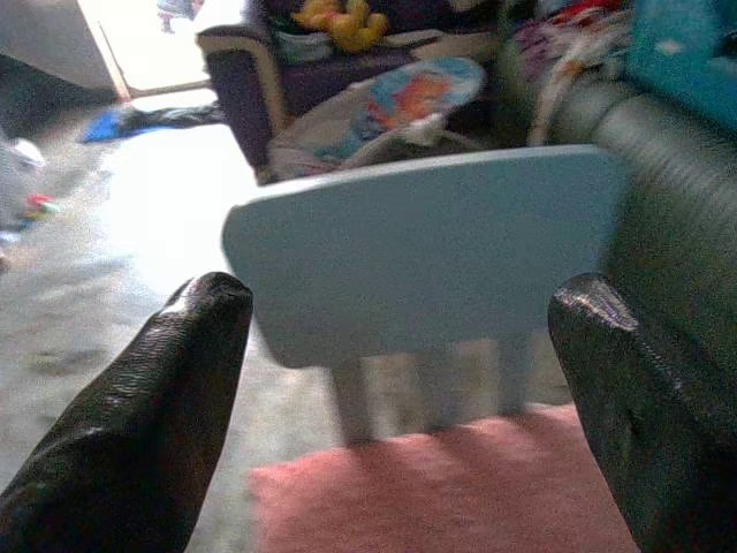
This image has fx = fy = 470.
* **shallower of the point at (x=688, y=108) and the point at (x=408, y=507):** point at (x=408, y=507)
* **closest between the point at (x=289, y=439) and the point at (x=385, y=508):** point at (x=385, y=508)
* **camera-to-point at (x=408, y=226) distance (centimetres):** 40.7
